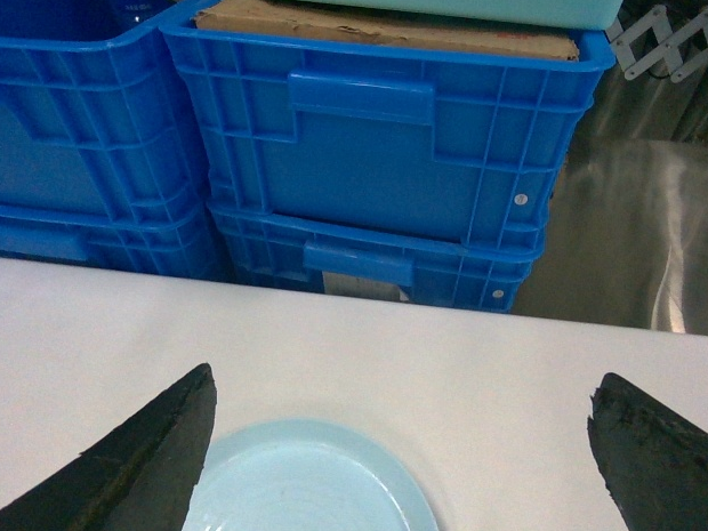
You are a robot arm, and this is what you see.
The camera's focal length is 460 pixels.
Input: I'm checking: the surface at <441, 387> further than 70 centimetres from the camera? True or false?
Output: False
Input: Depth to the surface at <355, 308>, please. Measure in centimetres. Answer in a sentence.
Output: The depth of the surface at <355, 308> is 42 centimetres.
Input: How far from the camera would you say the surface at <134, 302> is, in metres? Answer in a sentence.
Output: From the viewpoint of this photo, the surface at <134, 302> is 0.42 metres away.
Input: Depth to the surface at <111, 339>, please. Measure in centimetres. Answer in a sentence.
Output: Looking through the camera, the surface at <111, 339> is about 39 centimetres away.
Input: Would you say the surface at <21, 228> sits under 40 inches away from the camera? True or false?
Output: True
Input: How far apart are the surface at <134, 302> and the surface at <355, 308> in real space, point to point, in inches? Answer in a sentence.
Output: The 3D distance between the surface at <134, 302> and the surface at <355, 308> comes to 8 inches.
